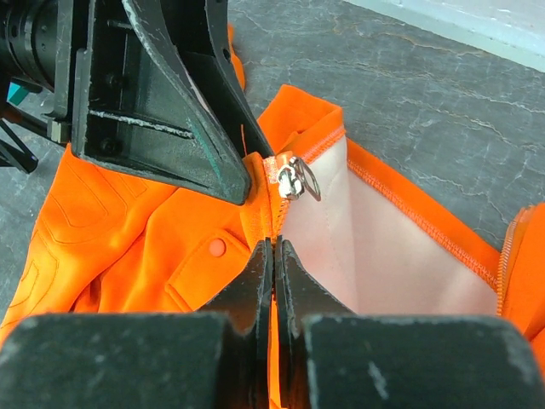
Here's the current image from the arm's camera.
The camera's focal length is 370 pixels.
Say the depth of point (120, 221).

34.2 centimetres

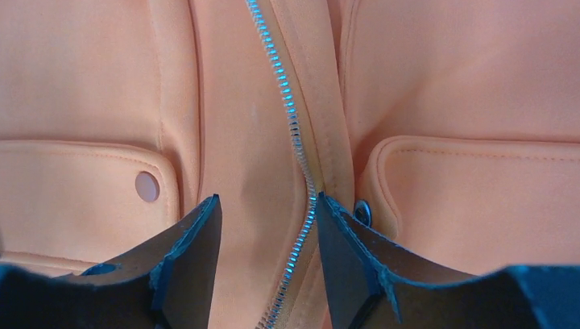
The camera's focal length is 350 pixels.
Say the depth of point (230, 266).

16.8 centimetres

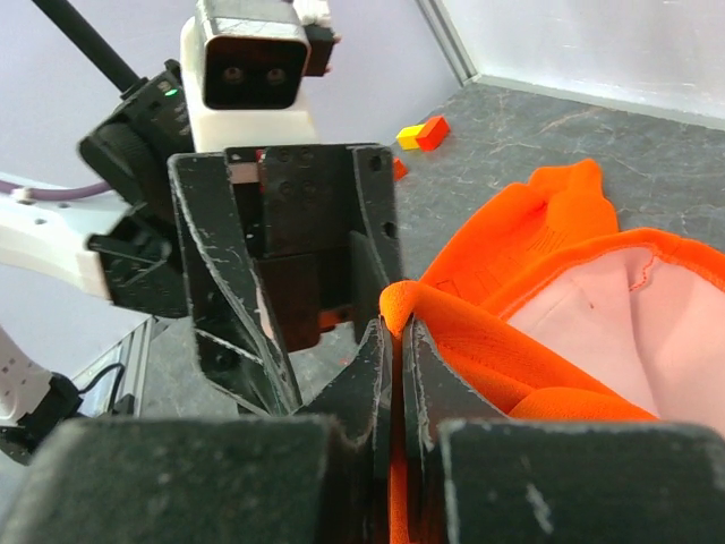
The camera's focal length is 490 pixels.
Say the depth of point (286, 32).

19.9 centimetres

